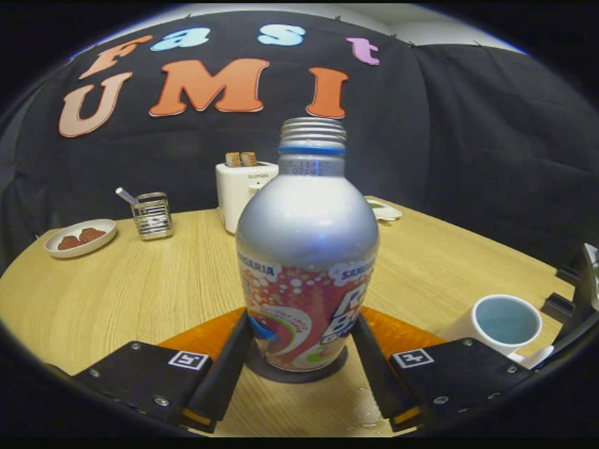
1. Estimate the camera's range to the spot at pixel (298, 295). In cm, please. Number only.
8.4
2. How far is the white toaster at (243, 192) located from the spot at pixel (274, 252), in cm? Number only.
31.5
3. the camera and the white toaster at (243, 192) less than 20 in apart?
Yes.
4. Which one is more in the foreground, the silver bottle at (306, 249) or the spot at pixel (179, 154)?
silver bottle at (306, 249)
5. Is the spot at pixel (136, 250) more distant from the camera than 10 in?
Yes.
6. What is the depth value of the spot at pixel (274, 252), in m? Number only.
0.079
